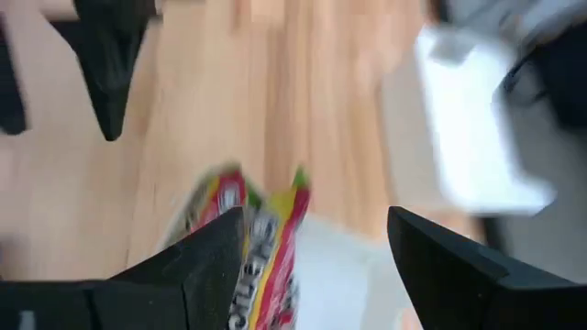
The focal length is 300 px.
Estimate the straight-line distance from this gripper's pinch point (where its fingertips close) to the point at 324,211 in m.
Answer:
0.20

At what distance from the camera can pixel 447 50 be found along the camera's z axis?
0.35 metres

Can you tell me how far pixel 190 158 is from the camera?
27.6cm

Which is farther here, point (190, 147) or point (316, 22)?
point (316, 22)

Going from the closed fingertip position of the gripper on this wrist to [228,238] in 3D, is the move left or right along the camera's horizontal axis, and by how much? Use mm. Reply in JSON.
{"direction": "left", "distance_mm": 28}

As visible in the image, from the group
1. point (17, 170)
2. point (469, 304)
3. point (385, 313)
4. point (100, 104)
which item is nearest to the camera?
point (469, 304)

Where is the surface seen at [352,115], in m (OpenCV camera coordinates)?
(0.074, -0.061, 0.359)

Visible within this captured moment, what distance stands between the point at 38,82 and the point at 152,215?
5.97 inches

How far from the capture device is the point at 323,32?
1.264ft

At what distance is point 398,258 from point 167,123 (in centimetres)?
24.7

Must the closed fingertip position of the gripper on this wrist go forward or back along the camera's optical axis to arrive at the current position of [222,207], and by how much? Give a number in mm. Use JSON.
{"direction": "forward", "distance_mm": 62}

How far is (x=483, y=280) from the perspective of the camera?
6.1 centimetres

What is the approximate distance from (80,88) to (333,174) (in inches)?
9.99

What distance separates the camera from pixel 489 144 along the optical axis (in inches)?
14.37

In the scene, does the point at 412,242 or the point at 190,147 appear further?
the point at 190,147

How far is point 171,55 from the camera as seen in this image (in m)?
0.30

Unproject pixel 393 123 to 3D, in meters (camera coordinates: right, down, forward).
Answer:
(0.121, -0.051, 0.350)

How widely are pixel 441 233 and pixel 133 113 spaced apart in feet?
0.90

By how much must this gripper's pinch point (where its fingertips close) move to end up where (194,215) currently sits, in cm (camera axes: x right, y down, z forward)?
(-6.7, 1.0, 6.4)

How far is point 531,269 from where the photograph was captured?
0.06 metres

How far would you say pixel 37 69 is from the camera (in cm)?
25.5

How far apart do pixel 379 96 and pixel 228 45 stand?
0.20m

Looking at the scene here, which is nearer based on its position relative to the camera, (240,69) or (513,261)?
(513,261)

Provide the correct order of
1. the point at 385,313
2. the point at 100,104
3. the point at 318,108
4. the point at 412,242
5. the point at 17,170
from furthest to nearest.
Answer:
the point at 318,108 > the point at 385,313 > the point at 17,170 > the point at 100,104 > the point at 412,242

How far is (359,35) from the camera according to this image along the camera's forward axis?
0.41 meters

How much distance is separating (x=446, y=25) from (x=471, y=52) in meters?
0.15

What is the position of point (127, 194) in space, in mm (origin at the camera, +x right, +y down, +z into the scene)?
(-137, 23, 249)
